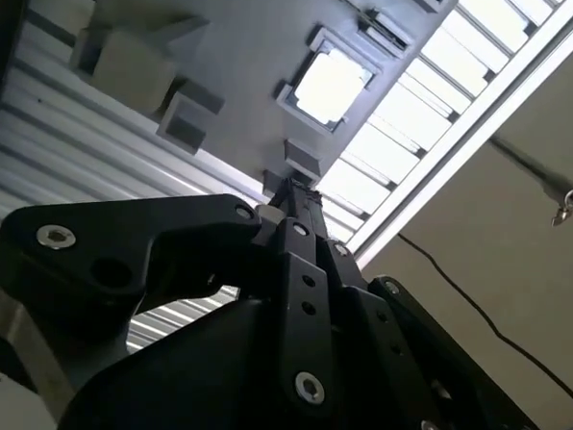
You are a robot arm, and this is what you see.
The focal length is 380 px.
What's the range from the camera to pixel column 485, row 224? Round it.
53 inches.
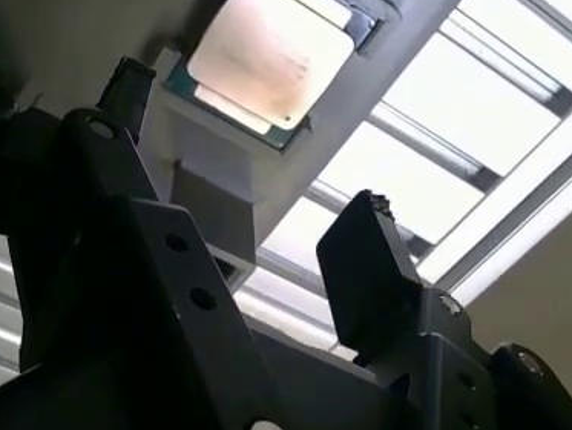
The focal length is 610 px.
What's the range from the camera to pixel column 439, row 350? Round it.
4 inches.
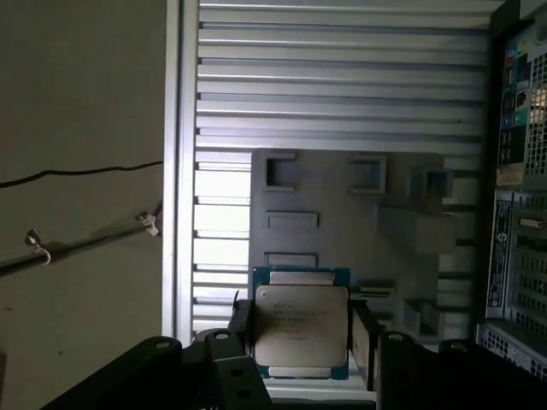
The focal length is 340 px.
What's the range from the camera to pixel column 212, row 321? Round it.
16 inches.
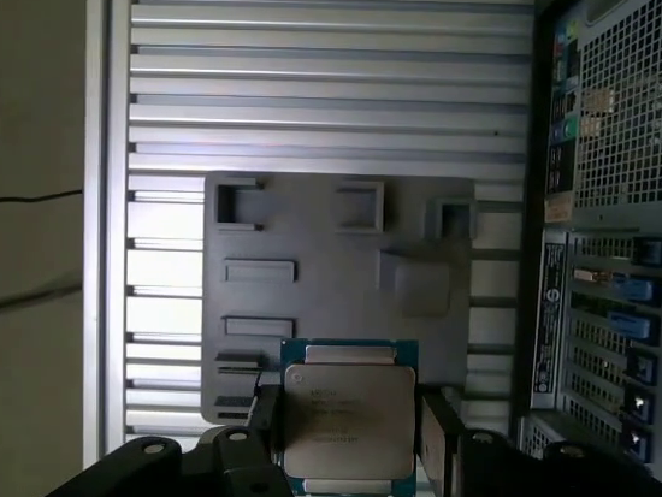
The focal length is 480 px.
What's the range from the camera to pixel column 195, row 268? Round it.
15 inches.
